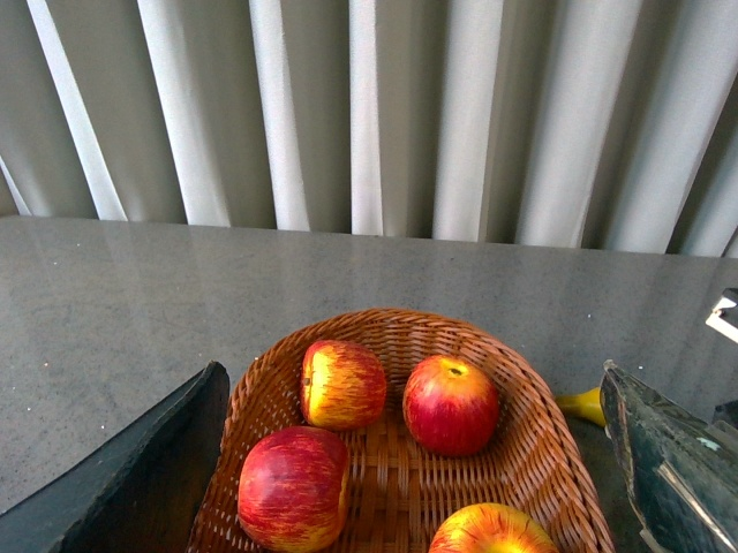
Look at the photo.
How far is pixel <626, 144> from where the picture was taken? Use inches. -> 24.6 in
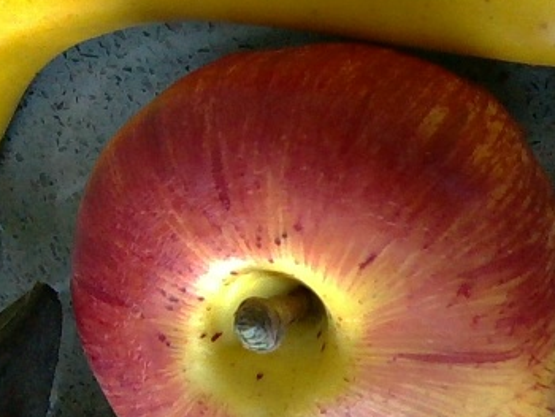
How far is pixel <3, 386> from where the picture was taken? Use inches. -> 3.2 in
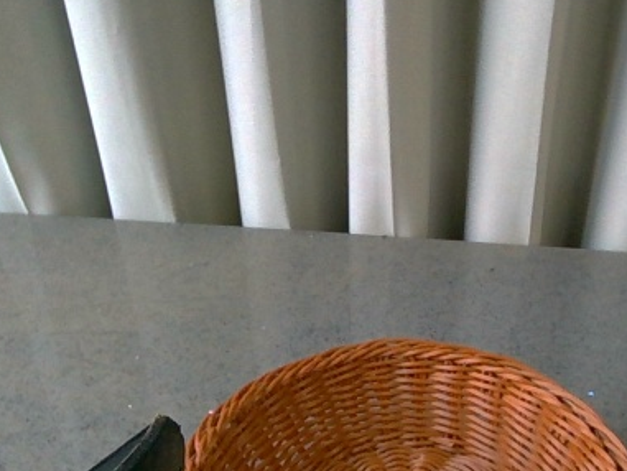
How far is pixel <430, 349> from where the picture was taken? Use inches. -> 15.8 in
